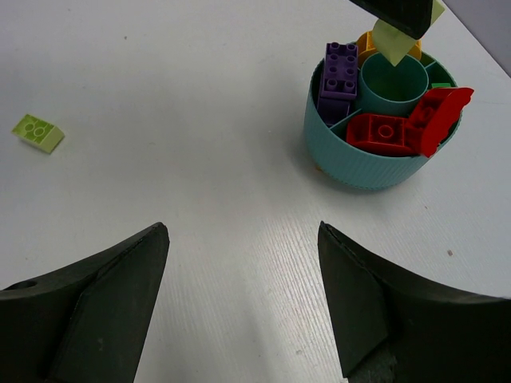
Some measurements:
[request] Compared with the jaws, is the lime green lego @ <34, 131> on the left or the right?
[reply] left
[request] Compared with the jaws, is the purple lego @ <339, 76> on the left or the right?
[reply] right
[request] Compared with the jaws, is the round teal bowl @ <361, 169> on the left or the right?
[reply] right
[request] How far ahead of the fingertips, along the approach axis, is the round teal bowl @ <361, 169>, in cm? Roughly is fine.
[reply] 13
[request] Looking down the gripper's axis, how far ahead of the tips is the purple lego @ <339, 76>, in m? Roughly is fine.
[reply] 0.19
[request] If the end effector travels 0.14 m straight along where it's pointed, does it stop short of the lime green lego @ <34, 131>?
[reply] yes
